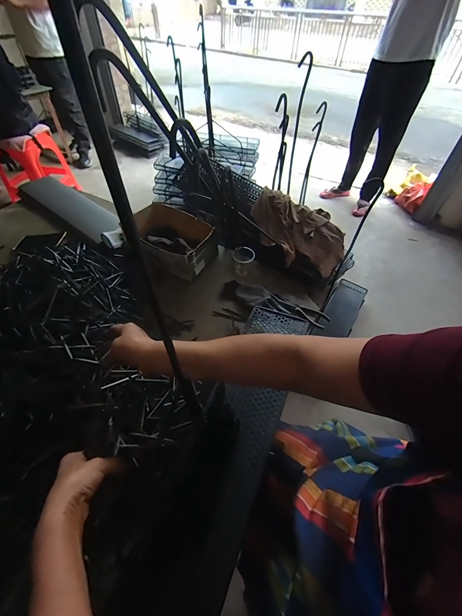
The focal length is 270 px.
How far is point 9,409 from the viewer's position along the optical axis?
52.0cm

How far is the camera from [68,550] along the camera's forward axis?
0.304m

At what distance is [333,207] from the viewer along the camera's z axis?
221.9 centimetres

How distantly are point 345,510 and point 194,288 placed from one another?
620 millimetres

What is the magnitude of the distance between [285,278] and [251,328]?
289 mm

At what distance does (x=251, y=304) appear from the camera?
785 millimetres

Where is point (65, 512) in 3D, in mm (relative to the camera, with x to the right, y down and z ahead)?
(-189, 232, 329)

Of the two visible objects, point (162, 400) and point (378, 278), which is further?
point (378, 278)

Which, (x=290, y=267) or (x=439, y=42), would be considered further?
(x=439, y=42)

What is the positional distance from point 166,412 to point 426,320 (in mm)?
1526

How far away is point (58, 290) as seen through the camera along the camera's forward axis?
2.129 ft

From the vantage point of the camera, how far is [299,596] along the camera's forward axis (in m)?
0.379

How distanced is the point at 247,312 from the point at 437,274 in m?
1.512

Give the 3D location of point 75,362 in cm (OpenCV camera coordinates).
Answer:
(-31.9, 10.8, 56.7)

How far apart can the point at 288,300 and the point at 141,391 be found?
472mm

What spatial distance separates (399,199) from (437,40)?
105.8 centimetres

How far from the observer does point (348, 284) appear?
152.6 cm

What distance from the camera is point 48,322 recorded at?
23.80 inches

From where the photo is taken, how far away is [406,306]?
5.123 feet

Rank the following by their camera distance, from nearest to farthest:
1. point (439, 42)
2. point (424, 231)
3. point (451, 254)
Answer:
point (439, 42)
point (451, 254)
point (424, 231)

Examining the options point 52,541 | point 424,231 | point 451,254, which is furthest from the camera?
point 424,231

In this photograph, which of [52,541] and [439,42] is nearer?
[52,541]

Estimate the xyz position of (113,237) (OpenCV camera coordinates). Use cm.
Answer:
(-39.4, -24.0, 88.9)
